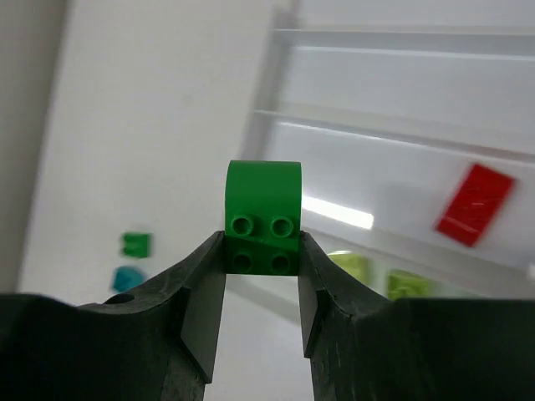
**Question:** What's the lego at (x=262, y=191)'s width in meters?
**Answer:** Best guess: 0.03 m.

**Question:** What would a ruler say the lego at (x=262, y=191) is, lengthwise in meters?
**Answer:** I'd put the lego at (x=262, y=191) at 0.05 m.

